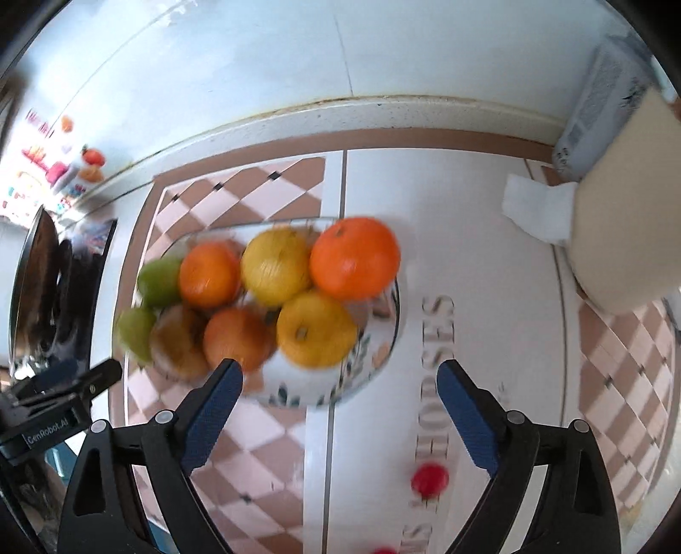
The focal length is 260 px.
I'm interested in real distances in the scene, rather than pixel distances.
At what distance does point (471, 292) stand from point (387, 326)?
8.6cm

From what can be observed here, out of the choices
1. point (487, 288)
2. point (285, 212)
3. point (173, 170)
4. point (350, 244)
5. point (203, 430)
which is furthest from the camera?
point (173, 170)

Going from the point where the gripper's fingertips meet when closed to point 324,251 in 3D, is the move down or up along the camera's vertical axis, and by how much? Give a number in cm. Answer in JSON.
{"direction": "up", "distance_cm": 6.1}

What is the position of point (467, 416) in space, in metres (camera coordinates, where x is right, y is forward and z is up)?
(0.046, 0.078, -0.046)

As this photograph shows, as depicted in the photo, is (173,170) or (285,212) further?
(173,170)

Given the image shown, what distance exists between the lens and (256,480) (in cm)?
19.8

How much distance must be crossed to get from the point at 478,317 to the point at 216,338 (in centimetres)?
21.3

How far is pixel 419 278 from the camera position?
0.22 metres

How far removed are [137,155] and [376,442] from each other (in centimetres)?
51.2

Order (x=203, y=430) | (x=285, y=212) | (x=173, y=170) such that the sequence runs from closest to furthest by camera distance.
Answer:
(x=203, y=430)
(x=285, y=212)
(x=173, y=170)

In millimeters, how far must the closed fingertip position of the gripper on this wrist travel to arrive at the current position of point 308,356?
46

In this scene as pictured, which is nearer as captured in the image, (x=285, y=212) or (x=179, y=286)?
(x=179, y=286)

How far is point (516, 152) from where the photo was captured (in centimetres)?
23.9

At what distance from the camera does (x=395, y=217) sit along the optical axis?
9.55 inches

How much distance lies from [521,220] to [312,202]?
0.22m

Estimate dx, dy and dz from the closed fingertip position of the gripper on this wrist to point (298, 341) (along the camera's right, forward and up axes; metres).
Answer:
(-0.027, 0.033, 0.004)

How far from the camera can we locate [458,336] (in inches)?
8.05

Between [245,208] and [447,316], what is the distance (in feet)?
0.79

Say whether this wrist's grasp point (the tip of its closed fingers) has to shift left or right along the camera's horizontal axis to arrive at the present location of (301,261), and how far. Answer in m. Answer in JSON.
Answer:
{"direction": "left", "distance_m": 0.027}

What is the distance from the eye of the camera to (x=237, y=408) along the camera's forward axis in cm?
22.1

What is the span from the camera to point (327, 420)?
0.20 metres

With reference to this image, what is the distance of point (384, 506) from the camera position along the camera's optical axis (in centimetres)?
17.3

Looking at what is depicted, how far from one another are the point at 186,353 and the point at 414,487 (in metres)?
0.21

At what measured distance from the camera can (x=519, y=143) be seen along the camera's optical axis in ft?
0.79

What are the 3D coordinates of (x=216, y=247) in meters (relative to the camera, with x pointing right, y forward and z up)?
(-0.109, 0.214, 0.037)

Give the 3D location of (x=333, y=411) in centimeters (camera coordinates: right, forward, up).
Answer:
(-0.5, 20.7, -10.3)

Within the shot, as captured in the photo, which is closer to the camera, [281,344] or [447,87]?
[281,344]
